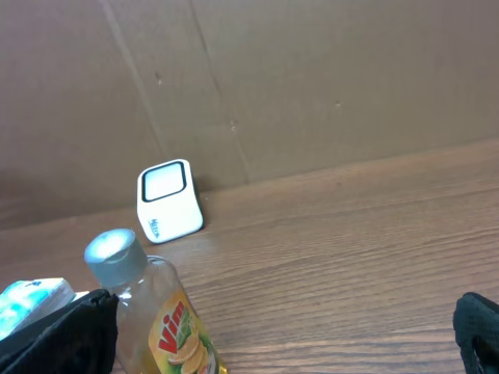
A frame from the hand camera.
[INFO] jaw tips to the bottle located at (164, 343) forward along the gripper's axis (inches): 3.4
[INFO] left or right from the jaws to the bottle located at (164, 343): left
